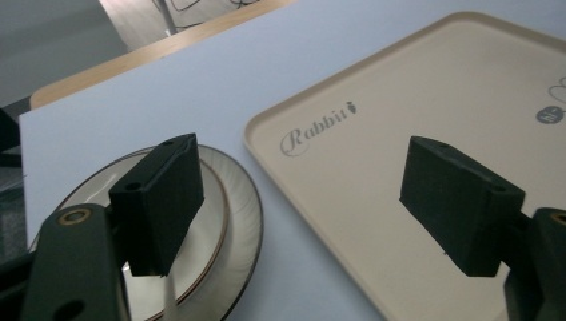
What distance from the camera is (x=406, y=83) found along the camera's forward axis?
0.338m

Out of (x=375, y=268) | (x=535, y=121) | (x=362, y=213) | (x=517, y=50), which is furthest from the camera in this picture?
(x=517, y=50)

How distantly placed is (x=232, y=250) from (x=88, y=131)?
0.844 feet

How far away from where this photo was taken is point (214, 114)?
1.122ft

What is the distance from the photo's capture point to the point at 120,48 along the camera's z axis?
1.640m

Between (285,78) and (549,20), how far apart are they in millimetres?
369

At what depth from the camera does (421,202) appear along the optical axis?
97 mm

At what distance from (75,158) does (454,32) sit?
0.499 meters

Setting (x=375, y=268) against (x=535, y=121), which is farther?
(x=535, y=121)

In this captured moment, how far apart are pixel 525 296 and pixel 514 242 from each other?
0.012m

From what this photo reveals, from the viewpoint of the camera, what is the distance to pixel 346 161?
277 mm

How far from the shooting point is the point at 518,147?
265 mm

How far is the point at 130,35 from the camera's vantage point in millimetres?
2017

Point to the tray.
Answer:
[429, 134]

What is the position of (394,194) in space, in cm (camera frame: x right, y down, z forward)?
(9.6, 2.9, 24.9)

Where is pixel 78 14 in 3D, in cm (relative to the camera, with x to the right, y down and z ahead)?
(-102.3, -73.1, 143.3)

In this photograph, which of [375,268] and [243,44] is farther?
[243,44]

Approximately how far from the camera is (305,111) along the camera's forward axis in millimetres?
326
